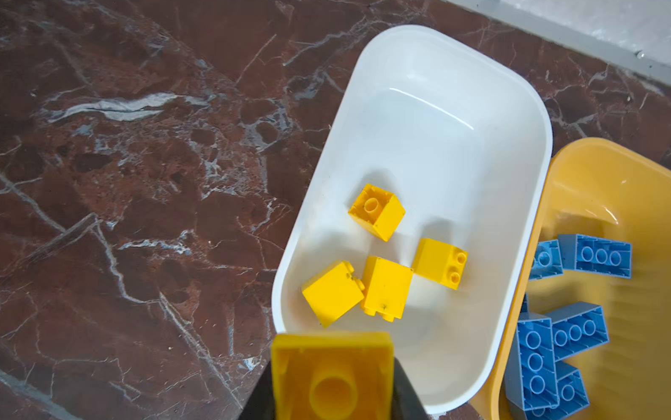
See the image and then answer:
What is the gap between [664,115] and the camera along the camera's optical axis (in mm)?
324

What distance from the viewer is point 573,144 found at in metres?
0.225

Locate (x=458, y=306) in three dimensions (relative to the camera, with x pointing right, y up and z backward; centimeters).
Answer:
(10.6, -7.8, -24.5)

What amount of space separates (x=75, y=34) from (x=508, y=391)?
0.454 meters

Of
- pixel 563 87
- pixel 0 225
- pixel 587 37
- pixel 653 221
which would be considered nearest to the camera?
pixel 0 225

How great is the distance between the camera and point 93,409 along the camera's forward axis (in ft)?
0.713

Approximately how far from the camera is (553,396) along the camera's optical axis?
8.86 inches

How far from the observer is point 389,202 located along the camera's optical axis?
23.1 cm

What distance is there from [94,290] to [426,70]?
1.051ft

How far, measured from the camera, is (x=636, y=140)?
12.42 inches

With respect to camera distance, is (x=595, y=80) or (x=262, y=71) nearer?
(x=262, y=71)

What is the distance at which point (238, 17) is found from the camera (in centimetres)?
26.1

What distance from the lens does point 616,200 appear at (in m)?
0.281

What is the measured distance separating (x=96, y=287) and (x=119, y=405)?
8.8cm

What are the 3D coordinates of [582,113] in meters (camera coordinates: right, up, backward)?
(0.265, 0.097, -0.308)

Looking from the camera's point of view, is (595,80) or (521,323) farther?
(595,80)

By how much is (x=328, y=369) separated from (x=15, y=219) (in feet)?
0.960

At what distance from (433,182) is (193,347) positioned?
25.0 cm

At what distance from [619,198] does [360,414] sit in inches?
13.59

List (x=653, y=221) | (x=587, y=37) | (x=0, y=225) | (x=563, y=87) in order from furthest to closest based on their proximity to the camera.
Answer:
(x=587, y=37) > (x=563, y=87) > (x=653, y=221) > (x=0, y=225)

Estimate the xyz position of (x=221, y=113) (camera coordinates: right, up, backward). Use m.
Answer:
(-0.101, 0.079, -0.252)

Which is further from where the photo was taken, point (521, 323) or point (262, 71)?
point (262, 71)

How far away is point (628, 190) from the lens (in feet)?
0.872
